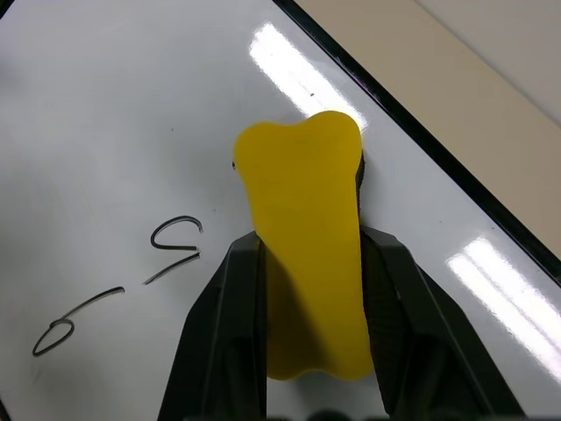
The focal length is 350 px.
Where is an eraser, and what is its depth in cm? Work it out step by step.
Position in the image: (305, 262)
Endpoints: (296, 123), (309, 371)
Apparent size = sqrt((309 - 296)**2 + (371 - 123)**2) = 248 px
Physical size ~ 6.4 cm
Depth = focal length * physical size / apparent size = 350 * 6.4 / 248 = 9.0 cm
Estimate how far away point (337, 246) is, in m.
0.09
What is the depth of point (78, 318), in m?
0.14
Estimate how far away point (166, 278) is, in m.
0.13
